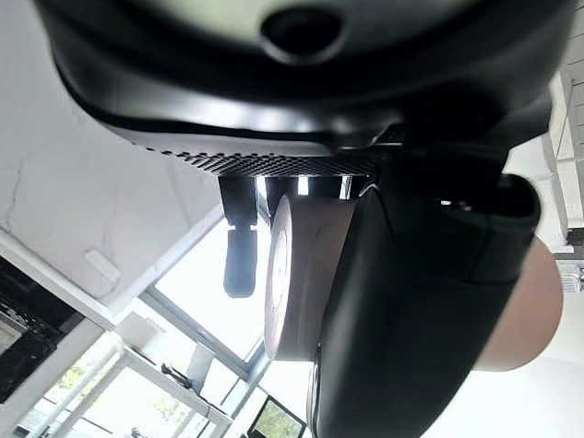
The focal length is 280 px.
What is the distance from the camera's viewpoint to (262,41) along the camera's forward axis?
46mm

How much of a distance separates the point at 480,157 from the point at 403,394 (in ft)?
0.19

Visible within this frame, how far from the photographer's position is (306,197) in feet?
0.31

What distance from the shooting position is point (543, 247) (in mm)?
101

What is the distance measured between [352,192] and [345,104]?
0.06m

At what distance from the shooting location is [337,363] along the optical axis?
7.1cm

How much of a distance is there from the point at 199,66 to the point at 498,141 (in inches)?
2.19

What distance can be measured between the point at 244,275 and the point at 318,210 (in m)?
0.07

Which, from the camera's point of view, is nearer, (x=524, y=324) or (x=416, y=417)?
(x=416, y=417)

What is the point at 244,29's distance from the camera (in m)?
0.04

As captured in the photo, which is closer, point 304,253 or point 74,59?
point 74,59

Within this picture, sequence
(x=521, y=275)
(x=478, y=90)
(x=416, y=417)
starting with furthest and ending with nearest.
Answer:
(x=521, y=275)
(x=416, y=417)
(x=478, y=90)

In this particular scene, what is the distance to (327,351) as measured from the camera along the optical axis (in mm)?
75

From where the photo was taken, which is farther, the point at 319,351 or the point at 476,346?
the point at 319,351

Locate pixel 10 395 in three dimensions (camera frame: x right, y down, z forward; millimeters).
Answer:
(-1065, 666, 1045)

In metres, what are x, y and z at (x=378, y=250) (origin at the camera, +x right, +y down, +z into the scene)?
(0.018, 0.007, 0.057)

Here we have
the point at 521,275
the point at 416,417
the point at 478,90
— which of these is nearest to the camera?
the point at 478,90

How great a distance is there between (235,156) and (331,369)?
0.06m

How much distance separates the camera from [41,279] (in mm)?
1108

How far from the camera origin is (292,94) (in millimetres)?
50

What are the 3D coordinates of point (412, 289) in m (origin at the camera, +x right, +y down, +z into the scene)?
(0.025, 0.015, 0.056)

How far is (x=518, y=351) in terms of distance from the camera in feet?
0.32

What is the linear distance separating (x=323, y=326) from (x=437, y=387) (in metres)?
0.03
